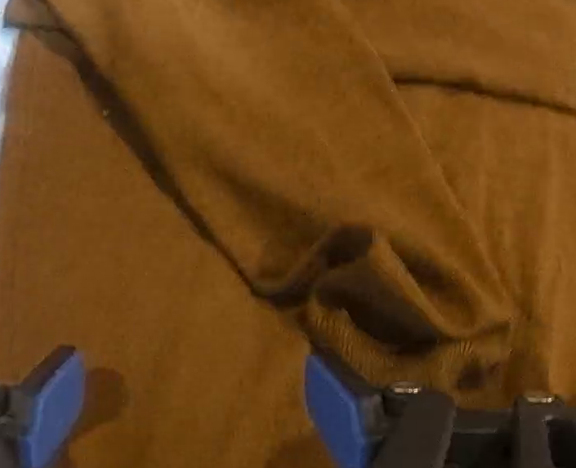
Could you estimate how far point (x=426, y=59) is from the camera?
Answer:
25.9 cm
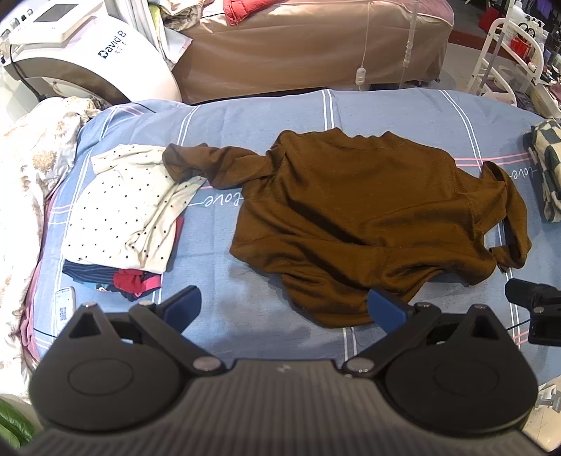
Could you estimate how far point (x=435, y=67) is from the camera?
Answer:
111.1 cm
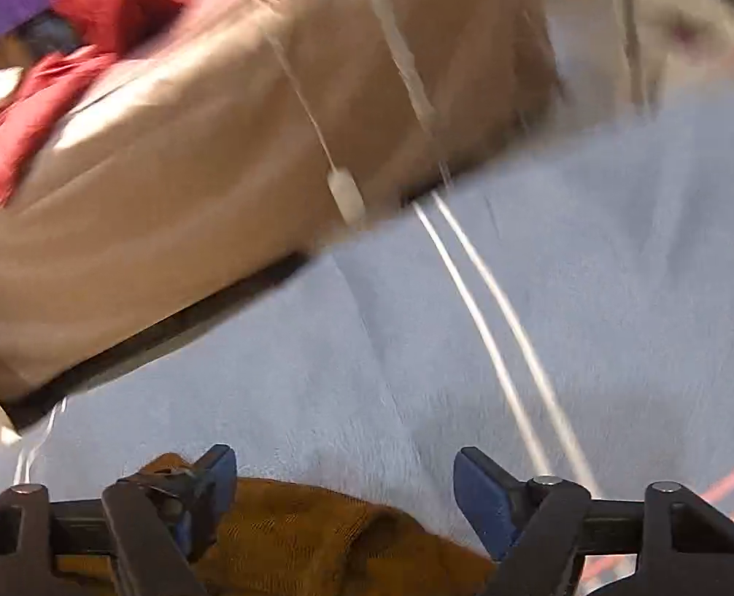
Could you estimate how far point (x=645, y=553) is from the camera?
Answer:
6.5 cm
